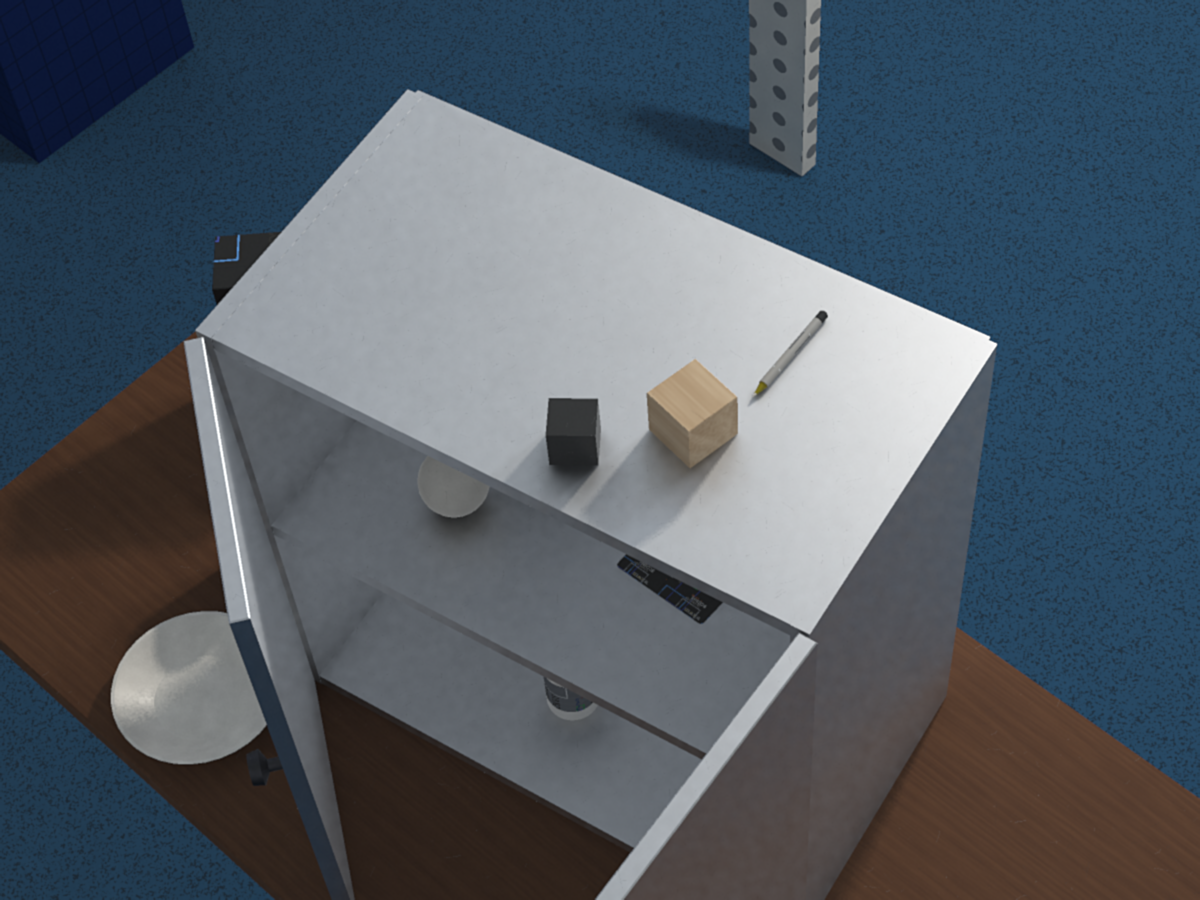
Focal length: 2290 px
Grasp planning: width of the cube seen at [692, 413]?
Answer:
6 cm
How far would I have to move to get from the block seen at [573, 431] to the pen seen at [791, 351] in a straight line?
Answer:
17 cm
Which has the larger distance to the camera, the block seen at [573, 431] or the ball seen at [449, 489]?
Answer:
the ball
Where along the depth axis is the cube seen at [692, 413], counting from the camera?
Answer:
150 cm
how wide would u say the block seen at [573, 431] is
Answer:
4 cm
